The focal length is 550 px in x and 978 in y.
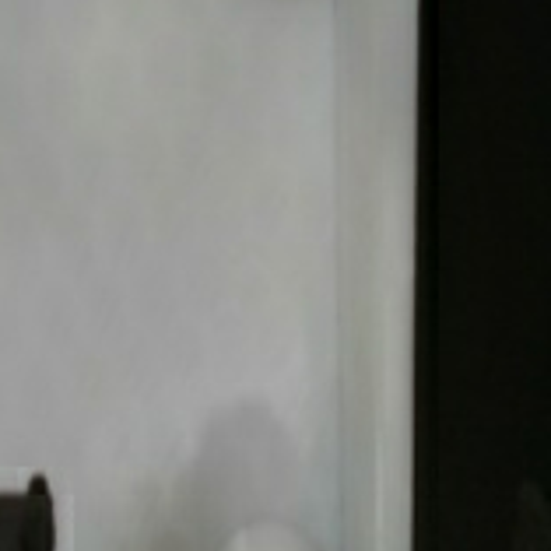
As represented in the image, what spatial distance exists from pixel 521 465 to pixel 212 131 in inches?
3.59

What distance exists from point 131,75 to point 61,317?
0.106 feet

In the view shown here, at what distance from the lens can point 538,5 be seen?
122mm

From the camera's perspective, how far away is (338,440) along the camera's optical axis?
129 millimetres

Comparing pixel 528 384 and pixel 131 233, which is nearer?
pixel 131 233

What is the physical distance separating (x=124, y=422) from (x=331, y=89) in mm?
60

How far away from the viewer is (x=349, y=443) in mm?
125

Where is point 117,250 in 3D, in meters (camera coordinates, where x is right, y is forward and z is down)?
(-0.033, 0.114, -0.003)

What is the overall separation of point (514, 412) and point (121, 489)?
0.095 m

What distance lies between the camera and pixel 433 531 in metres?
0.144

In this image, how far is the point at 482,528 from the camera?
0.146 metres

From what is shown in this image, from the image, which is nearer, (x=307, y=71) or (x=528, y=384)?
(x=307, y=71)

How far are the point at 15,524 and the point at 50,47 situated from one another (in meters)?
0.054

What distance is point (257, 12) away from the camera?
111 millimetres

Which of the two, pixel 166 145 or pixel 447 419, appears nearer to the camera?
pixel 166 145

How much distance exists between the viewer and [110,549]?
0.412 feet

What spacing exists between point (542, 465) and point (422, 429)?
3.2 centimetres

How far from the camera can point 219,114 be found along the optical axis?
0.371ft

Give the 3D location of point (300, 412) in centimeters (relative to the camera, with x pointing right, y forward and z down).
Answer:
(0.6, 12.7, 1.7)

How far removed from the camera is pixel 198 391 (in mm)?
122

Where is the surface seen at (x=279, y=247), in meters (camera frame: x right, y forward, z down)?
(0.001, 0.120, -0.003)
